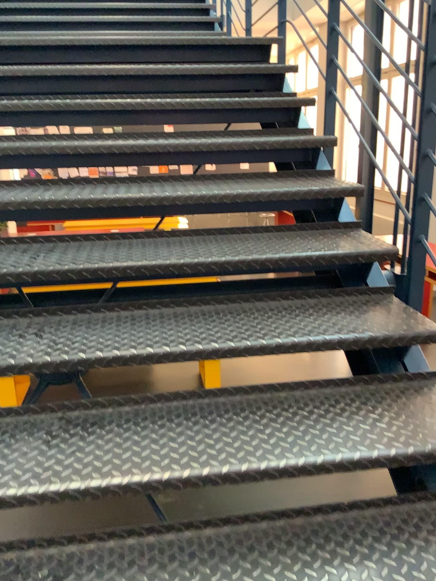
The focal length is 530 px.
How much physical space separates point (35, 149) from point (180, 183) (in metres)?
0.63

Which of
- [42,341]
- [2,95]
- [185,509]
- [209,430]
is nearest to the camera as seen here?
[209,430]

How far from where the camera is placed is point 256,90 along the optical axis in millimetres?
2728

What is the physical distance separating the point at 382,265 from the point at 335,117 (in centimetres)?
82

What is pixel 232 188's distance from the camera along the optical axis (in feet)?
6.68

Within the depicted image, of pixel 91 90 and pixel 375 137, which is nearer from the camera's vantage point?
pixel 375 137

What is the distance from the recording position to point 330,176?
2.24 meters

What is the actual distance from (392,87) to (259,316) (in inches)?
37.1

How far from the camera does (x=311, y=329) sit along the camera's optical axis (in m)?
1.50

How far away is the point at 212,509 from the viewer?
6.37 ft

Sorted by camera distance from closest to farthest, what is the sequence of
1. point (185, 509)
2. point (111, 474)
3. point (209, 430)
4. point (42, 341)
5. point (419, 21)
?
point (111, 474) → point (209, 430) → point (42, 341) → point (419, 21) → point (185, 509)

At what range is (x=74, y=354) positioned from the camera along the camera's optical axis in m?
1.43

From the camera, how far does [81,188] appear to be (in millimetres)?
1981

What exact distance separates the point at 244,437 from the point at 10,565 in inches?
23.1

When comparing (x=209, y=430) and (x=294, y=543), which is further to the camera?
(x=209, y=430)

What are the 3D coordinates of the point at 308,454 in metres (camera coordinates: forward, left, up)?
(1.23, -0.21, -0.38)

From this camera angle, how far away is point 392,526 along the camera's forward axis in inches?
48.4

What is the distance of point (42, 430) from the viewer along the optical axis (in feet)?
4.38

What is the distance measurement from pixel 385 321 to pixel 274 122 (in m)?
1.36

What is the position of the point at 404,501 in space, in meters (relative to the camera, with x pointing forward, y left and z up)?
(1.29, -0.45, -0.51)

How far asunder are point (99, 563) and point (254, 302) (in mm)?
875

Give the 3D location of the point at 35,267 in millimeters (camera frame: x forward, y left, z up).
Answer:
(1640, 574, 72)

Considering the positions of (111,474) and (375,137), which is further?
(375,137)
